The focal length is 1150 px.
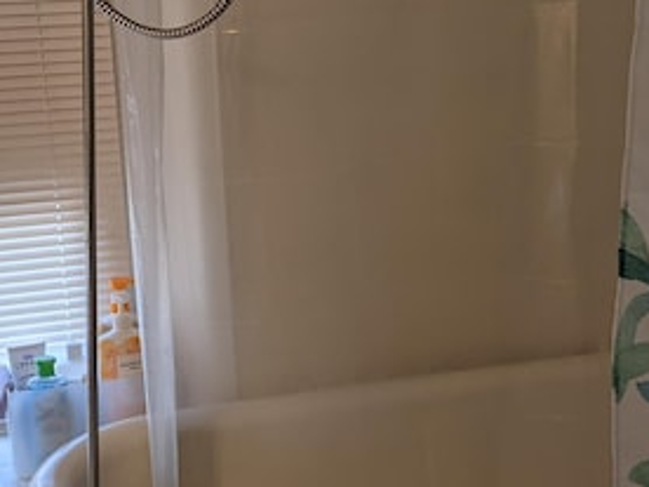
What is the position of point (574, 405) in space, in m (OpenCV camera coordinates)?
(0.45, 0.29, 2.04)

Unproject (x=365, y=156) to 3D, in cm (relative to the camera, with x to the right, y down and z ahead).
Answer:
(7, -14, 191)

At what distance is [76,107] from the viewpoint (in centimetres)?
219

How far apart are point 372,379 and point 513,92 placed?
554 mm

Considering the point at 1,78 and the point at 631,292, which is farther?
the point at 1,78

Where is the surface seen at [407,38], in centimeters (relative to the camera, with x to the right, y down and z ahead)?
(14, -34, 190)

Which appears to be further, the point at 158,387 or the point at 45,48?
the point at 45,48

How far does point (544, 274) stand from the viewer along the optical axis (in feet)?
6.61

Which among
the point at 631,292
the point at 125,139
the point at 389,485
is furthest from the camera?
the point at 389,485

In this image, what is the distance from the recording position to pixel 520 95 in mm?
1941

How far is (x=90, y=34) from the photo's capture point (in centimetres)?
154

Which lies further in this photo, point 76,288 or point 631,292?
point 76,288

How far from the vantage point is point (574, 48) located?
1916 mm

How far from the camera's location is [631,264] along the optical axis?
1.33m

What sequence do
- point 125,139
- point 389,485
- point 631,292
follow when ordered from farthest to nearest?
point 389,485 > point 125,139 > point 631,292

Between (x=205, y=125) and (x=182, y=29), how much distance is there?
9.2 inches

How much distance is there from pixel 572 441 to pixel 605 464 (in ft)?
0.23

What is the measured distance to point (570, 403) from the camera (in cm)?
204

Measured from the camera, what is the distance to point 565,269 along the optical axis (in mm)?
2007

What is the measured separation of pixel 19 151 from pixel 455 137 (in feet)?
2.75

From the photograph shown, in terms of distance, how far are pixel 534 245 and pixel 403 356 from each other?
303 millimetres

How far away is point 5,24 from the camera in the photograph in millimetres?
2136

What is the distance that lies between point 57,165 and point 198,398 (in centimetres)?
60
